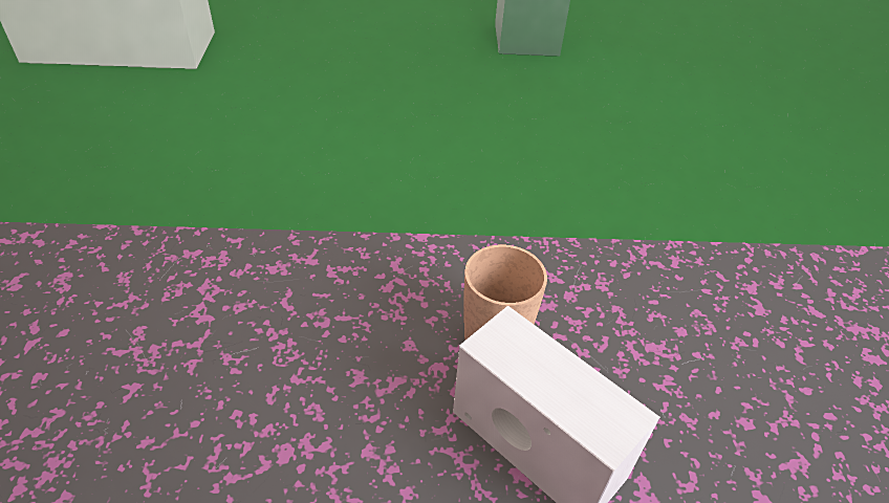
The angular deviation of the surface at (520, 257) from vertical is 3°.
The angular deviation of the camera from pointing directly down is 45°.
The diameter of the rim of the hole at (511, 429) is 27 millimetres.
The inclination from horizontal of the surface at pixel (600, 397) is 0°.
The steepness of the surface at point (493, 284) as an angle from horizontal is 86°.
